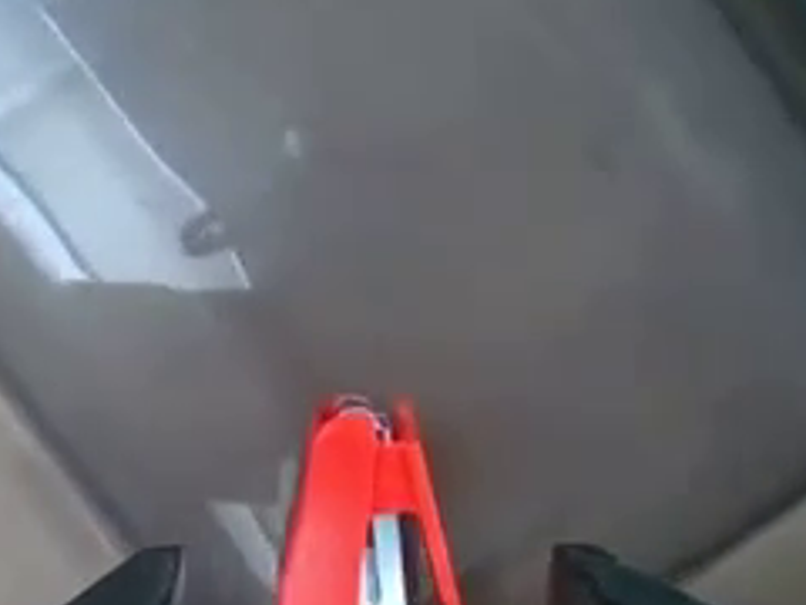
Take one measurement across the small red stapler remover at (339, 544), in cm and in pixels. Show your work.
Actual size ≈ 2.2 cm
Edges: (282, 558), (438, 520)
Size in pixels = √((438 - 282)² + (558 - 520)²) = 161 px
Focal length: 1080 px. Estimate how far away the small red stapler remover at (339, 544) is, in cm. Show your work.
Distance = focal length · actual size / size in pixels = 1080 · 2.2 / 161 = 14.8 cm
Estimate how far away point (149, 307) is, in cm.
16.4
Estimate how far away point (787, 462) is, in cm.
16.2
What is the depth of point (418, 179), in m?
0.159
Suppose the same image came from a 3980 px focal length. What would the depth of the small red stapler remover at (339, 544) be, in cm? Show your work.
Distance = focal length · actual size / size in pixels = 3980 · 2.2 / 161 = 54.4 cm
